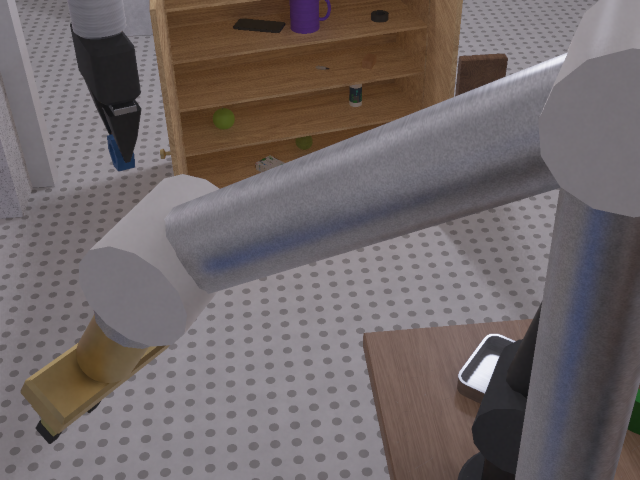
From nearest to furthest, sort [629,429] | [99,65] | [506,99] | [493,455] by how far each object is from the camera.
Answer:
1. [506,99]
2. [99,65]
3. [493,455]
4. [629,429]

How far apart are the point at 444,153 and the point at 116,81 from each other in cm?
42.2

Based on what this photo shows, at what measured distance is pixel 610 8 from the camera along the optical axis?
331 mm

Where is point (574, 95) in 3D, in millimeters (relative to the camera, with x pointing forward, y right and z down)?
(305, 96, -55)

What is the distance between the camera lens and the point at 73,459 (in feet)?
5.877

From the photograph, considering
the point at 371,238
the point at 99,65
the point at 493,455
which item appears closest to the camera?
the point at 371,238

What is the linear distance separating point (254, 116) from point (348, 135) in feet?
1.245

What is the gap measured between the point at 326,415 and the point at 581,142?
1630mm

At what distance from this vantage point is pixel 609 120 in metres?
0.305

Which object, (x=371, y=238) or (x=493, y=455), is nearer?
(x=371, y=238)

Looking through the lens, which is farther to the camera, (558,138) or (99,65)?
(99,65)

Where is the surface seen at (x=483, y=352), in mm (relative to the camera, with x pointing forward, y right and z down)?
(1023, 208, 143)

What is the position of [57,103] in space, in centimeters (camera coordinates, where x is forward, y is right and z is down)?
(313.8, -102.2, -53.2)

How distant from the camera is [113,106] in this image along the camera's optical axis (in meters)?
0.707

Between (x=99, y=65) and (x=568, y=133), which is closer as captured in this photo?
(x=568, y=133)

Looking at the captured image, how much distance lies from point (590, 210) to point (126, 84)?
470mm

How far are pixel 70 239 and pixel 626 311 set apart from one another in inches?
88.75

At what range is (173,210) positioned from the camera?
1.502 ft

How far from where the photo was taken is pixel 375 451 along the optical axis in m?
1.796

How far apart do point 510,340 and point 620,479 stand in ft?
0.697

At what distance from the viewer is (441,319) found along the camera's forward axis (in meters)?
2.133

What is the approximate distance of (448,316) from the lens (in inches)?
84.32

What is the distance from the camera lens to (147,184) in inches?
105.18
